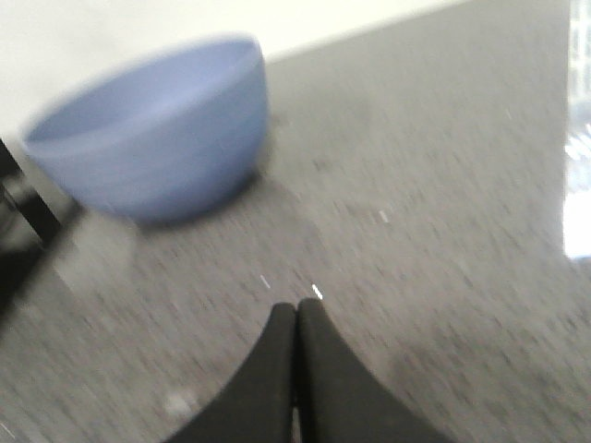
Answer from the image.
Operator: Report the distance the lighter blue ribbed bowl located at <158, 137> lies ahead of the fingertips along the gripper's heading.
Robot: Projected onto the approach axis, the distance from the fingertips to the lighter blue ribbed bowl located at <158, 137> comes to 113 mm.
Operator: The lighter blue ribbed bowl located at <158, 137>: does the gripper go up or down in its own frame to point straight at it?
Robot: To aim directly at the lighter blue ribbed bowl located at <158, 137>, the end effector must shift, in its own frame, up.
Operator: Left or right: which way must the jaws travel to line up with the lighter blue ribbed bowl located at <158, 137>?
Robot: Aligning the TCP with the lighter blue ribbed bowl located at <158, 137> requires a shift to the left.
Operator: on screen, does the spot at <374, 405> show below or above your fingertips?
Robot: The spot at <374, 405> appears below the fingertips in the frame.
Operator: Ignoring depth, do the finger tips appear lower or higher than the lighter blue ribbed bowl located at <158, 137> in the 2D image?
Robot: The finger tips are lower in the 2D image.
